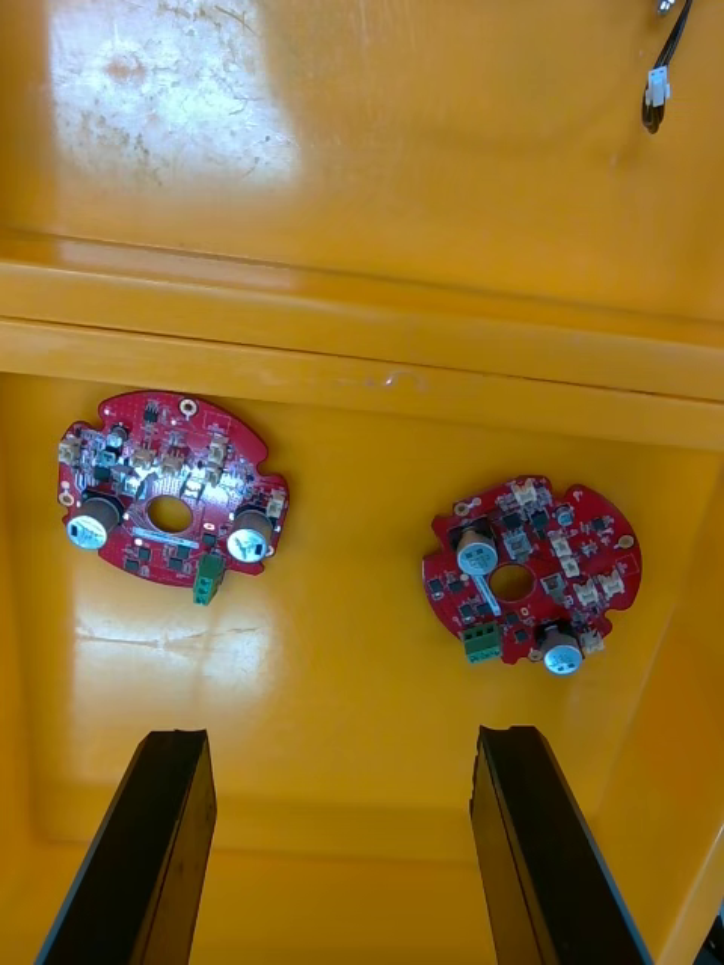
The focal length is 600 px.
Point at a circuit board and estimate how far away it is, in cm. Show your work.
Location: (576, 558)
Edges: (423, 569), (640, 569)
Apparent size = 640 - 423 = 217 px
True size: about 9.1 cm
Depth = focal length * true size / apparent size = 600 * 9.1 / 217 = 25.2 cm
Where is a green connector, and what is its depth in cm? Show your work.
Location: (210, 575)
Edges: (203, 603), (214, 555)
Apparent size = sqrt((214 - 203)^2 + (603 - 555)^2) = 49 px
True size: about 2.1 cm
Depth = focal length * true size / apparent size = 600 * 2.1 / 49 = 25.7 cm
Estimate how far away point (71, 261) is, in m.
0.17
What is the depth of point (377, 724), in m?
0.29
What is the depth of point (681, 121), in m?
0.20
